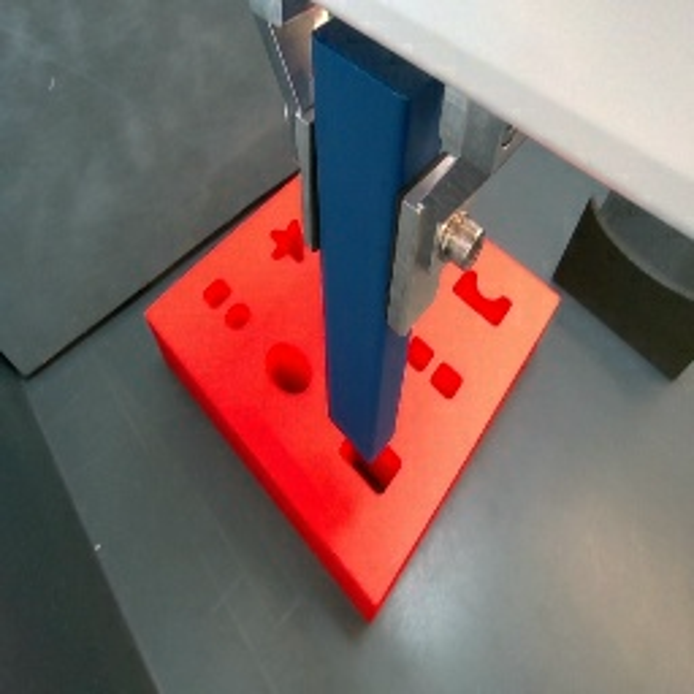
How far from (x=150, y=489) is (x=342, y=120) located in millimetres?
267

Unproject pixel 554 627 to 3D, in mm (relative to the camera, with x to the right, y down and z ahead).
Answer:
(139, 135, 272)

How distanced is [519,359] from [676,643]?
0.164 m

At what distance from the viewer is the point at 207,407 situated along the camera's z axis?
318 mm

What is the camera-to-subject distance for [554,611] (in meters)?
0.276

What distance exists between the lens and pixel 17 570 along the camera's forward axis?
0.704ft

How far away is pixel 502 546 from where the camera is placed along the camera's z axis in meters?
0.293

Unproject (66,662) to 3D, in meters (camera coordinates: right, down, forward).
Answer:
(-0.134, 0.116, 0.208)

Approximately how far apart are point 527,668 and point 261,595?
17.1 centimetres

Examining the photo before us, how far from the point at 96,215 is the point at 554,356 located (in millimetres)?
401

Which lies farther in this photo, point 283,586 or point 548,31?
point 283,586

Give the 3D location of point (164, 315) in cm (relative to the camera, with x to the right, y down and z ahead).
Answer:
(-13.0, -1.9, 31.4)

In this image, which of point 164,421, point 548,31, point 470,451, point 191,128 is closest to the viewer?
point 548,31

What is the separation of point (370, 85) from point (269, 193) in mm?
360

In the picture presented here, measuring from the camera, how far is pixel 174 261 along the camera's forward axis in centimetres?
39.3

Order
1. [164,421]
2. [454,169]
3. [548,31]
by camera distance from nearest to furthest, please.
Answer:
[548,31] < [454,169] < [164,421]

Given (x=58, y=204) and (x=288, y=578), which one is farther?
(x=58, y=204)

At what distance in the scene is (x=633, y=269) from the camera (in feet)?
1.109

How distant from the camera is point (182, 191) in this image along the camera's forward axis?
39.2 cm

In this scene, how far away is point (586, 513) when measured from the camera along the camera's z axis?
0.304 m

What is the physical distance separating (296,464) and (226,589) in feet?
0.269

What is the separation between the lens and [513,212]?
43.9 centimetres

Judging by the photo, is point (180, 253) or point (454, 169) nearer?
point (454, 169)
